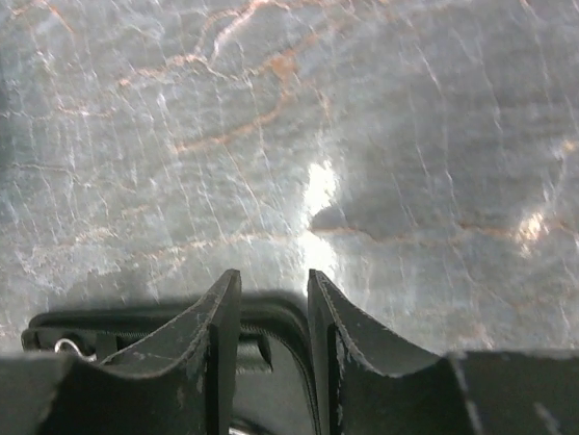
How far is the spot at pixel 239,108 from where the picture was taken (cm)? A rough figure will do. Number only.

18

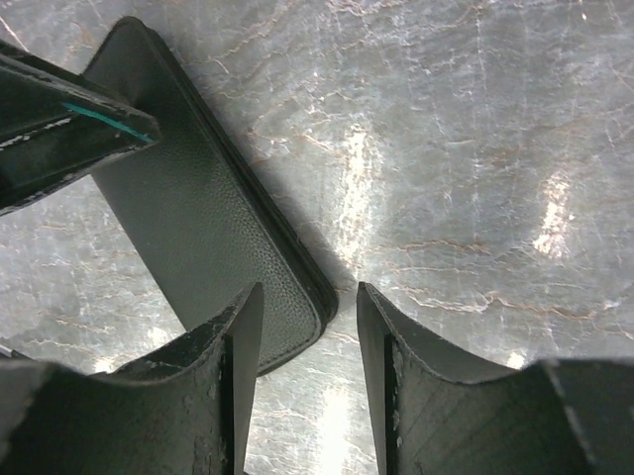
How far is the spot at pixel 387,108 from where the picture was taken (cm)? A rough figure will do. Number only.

19

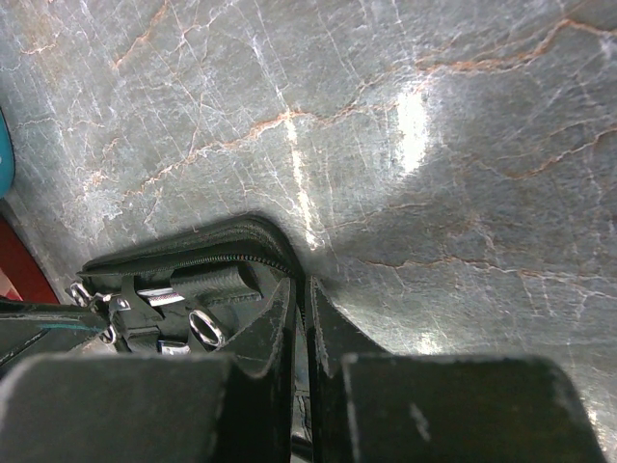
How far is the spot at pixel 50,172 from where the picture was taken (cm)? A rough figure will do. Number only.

25

